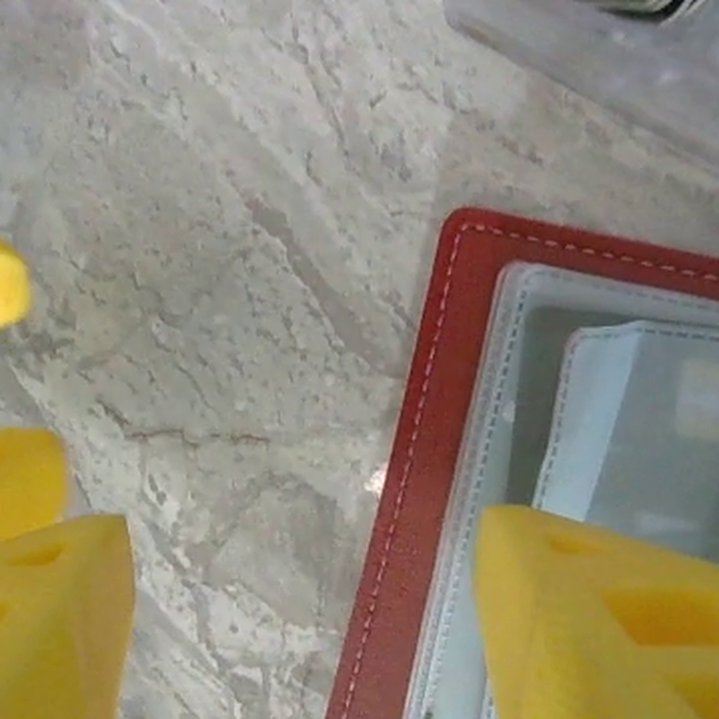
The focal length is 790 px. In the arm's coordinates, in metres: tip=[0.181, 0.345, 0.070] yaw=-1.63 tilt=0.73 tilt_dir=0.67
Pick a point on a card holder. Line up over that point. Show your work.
Card holder: at (437, 411)
Where the gripper would land: (452, 471)
Error right in the image ≈ -0.003 m
Error up in the image ≈ 0.011 m
Image right, in the arm's axes = (cos(yaw), sin(yaw)) = (cos(-1.63), sin(-1.63)) = (-0.059, -0.998)
Image up, in the arm's axes = (-sin(yaw), cos(yaw)) = (0.998, -0.059)
Move = error right * image right + error up * image up = -0.003 * (-0.059, -0.998) + 0.011 * (0.998, -0.059) = (0.011, 0.002) m
New position = tip + move = (0.181, 0.345) + (0.011, 0.002) = (0.192, 0.347) m
Distance to move = sqrt(0.011^2 + 0.002^2) = 0.011 m
Lined up before moving (within 0.02 m)? 0.011 < 0.02, so yes
